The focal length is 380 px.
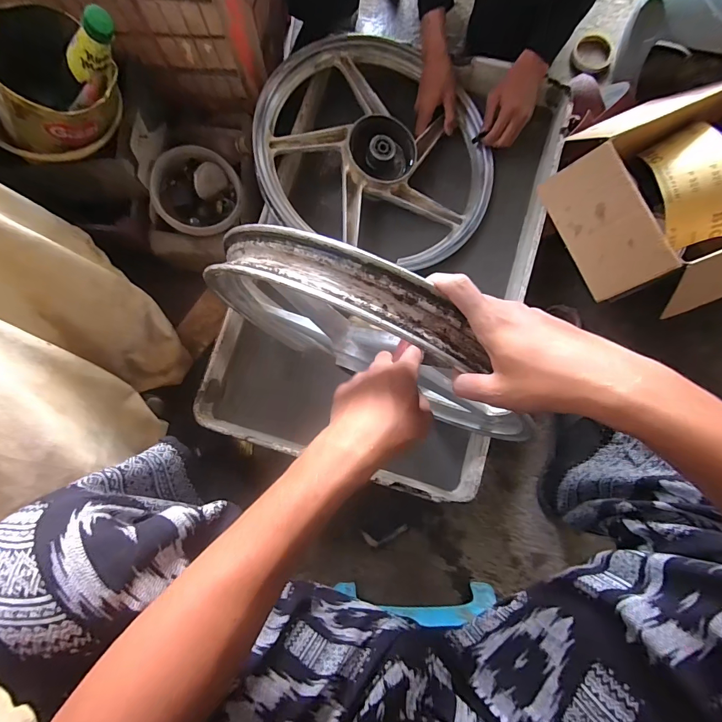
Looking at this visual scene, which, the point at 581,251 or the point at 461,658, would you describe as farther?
the point at 581,251

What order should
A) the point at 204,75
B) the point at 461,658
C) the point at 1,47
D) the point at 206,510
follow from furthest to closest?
the point at 204,75 > the point at 1,47 > the point at 461,658 > the point at 206,510

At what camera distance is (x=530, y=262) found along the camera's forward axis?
0.651 meters

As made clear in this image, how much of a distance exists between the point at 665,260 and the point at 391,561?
0.666 metres

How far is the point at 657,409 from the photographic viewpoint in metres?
0.206

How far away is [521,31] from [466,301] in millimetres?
743

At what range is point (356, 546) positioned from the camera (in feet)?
2.273

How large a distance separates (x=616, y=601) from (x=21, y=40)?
1.020 meters

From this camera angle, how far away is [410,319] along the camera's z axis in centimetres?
31.3

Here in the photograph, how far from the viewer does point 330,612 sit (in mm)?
452

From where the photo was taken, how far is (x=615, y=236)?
60.1 cm

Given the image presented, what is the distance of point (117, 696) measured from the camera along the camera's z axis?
0.692 feet

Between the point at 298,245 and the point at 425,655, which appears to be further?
the point at 425,655

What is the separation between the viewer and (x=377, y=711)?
0.387 metres

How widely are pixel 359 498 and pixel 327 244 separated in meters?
0.523

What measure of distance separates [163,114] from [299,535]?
0.830 metres

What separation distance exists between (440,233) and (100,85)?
57.8 centimetres

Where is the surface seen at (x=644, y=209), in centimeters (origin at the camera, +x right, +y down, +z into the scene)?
(43.0, -23.0, 57.6)

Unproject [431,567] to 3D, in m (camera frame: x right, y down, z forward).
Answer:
(0.128, 0.378, 0.692)

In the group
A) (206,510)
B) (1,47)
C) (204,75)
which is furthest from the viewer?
(204,75)

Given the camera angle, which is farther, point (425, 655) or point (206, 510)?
point (425, 655)

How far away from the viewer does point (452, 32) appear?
0.876 meters

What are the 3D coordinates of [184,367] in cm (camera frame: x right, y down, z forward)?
(-33.6, 1.3, 72.4)
